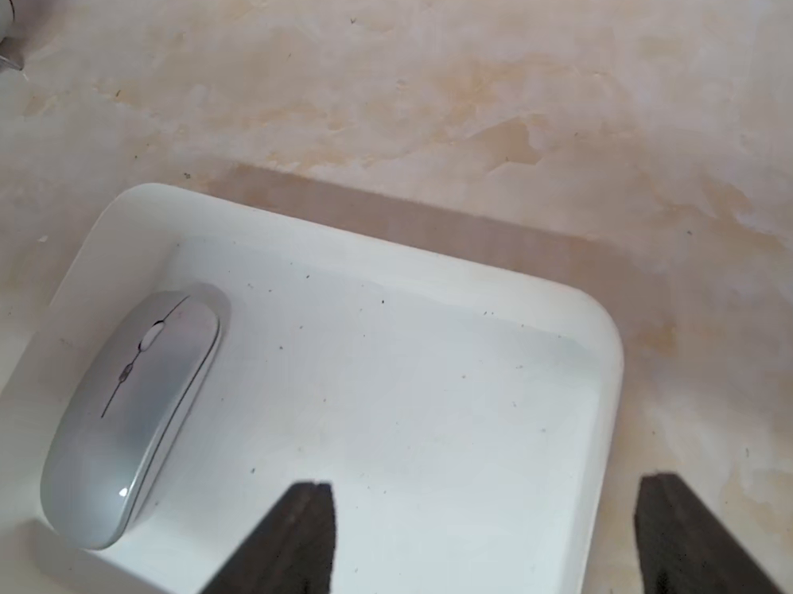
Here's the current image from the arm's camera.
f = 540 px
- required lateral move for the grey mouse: left
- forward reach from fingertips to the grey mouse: 0.130 meters
